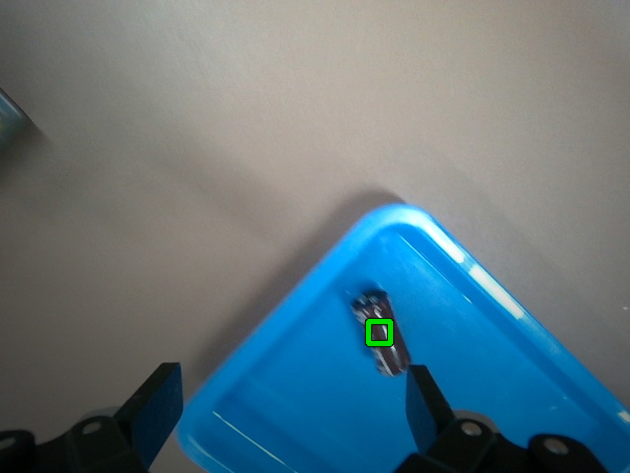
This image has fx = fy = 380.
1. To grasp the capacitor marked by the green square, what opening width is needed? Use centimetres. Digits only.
2.5
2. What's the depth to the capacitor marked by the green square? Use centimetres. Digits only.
28.3
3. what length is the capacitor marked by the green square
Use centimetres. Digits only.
6.7
